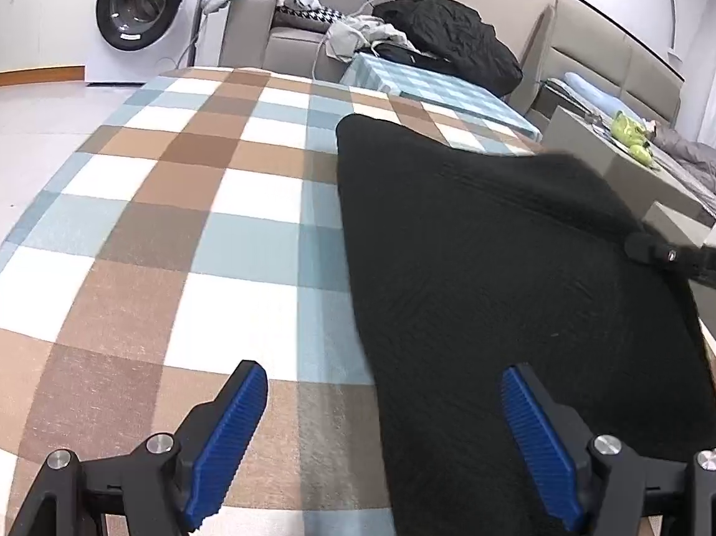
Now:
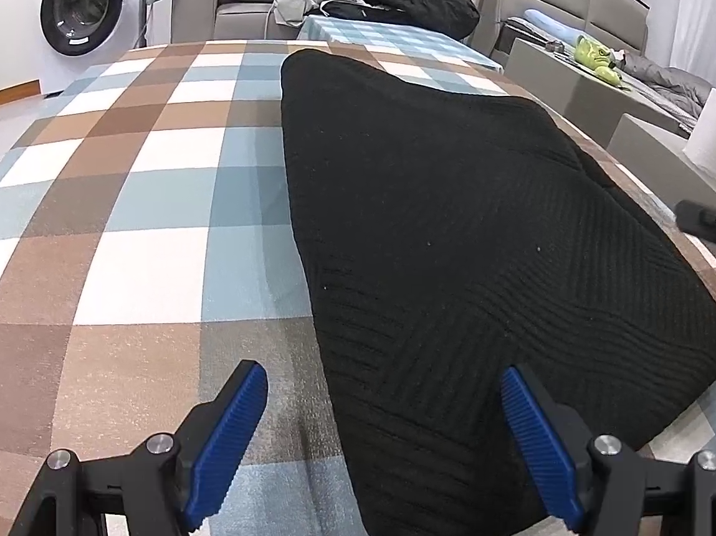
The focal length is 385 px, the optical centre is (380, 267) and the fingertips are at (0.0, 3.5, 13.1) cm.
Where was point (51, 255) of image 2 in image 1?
[132, 286]
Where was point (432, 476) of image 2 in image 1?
[460, 520]
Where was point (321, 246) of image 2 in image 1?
[376, 315]
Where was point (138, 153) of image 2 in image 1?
[216, 191]
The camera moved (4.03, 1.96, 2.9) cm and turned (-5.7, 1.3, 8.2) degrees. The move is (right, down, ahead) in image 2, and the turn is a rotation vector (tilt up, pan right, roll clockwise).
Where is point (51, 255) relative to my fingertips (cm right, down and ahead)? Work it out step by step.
Same point in image 1: (132, 286)
Lens distortion: too large to triangulate
Estimated depth ≈ 16.1 cm
Right of the camera ≈ -19.0 cm
Down from the camera ≈ -0.7 cm
Offset = (right, down, depth) − fingertips = (-19.0, -0.7, 16.1) − (0.0, 3.5, 13.1) = (-19.0, -4.2, 3.0) cm
Would the fingertips close on that exact spot? no
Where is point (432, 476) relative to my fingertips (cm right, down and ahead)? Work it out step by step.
Same point in image 1: (460, 520)
Lens distortion: too large to triangulate
Estimated depth ≈ 11.2 cm
Right of the camera ≈ 1.7 cm
Down from the camera ≈ 6.9 cm
Offset = (right, down, depth) − fingertips = (1.7, 6.9, 11.2) − (0.0, 3.5, 13.1) = (1.7, 3.4, -1.9) cm
Would the fingertips close on that exact spot? no
